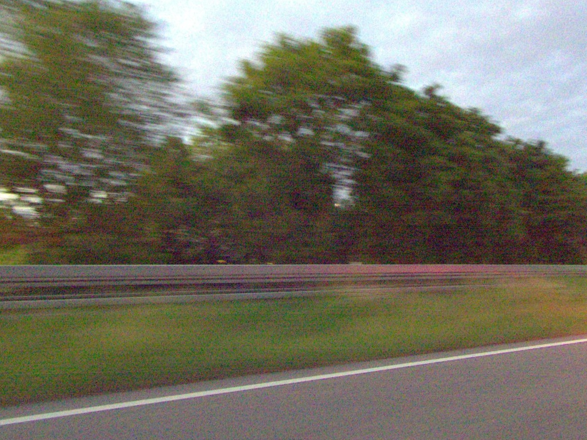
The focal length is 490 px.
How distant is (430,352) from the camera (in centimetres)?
719

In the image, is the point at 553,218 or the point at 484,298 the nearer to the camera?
the point at 484,298

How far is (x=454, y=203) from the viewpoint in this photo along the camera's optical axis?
30.9 meters

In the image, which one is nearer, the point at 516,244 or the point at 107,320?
the point at 107,320

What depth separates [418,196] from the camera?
87.5ft

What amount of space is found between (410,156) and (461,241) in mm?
8211

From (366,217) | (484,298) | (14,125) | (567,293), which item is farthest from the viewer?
(366,217)

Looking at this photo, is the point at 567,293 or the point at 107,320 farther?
the point at 567,293

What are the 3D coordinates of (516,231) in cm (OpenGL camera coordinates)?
(1328, -72, -3017)

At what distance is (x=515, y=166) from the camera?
3404 centimetres

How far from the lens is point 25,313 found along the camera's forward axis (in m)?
6.15

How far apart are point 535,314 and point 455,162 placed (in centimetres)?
1947

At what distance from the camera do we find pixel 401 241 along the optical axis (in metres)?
29.7

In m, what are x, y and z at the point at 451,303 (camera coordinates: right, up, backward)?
(3.05, -1.57, -9.63)

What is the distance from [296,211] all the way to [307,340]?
20857mm

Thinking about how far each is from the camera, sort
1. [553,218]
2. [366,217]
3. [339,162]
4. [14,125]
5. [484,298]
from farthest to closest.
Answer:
1. [553,218]
2. [366,217]
3. [339,162]
4. [14,125]
5. [484,298]

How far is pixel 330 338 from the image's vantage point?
7.38 m

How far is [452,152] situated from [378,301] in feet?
67.7

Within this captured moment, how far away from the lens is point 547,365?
655 cm

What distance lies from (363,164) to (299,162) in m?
3.45

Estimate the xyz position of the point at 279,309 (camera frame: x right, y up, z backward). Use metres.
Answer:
(-0.26, -1.53, -8.63)

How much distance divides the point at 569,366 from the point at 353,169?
67.2 feet

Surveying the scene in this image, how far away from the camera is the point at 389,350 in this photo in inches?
275
